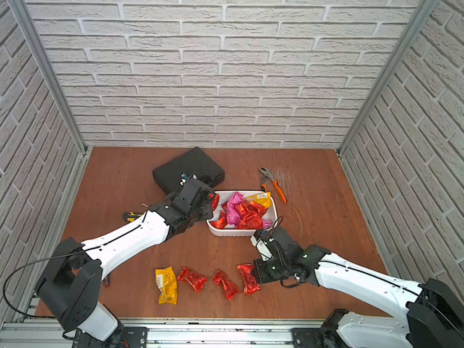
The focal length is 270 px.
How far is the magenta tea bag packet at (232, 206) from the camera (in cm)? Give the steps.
Physical size ~ 11.4 cm
Edges: (228, 222), (237, 191)
Apparent size = sqrt((237 - 228)**2 + (222 - 191)**2) = 32 px
Depth = focal length * physical size / apparent size = 270 * 11.4 / 32 = 96.2 cm
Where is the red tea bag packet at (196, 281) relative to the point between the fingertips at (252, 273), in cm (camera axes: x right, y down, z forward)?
-17.2, 1.6, -2.2
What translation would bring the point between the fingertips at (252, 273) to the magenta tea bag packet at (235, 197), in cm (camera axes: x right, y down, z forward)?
-3.2, -22.6, 13.3
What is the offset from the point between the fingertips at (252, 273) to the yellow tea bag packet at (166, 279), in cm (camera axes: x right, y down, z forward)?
-26.2, 0.4, -3.6
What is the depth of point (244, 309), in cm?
81.3
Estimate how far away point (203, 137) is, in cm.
123.0
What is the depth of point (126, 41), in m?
0.903
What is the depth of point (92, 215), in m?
1.017
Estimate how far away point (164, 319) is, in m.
0.820
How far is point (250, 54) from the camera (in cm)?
93.5
